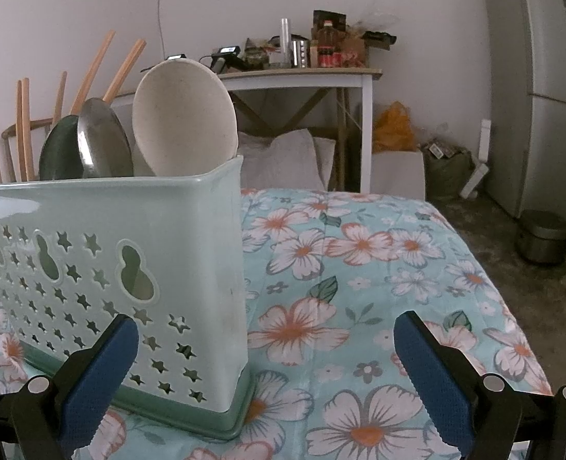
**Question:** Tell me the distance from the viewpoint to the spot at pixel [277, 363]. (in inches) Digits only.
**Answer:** 7.6

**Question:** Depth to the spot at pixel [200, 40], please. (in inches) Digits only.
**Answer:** 81.3

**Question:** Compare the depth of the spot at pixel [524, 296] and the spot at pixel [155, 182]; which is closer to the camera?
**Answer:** spot at pixel [155, 182]

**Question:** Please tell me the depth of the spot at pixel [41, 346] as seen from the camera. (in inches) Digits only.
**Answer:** 6.2

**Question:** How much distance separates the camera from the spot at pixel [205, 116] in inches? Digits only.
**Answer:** 4.8

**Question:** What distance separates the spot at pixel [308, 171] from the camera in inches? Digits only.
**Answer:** 60.3

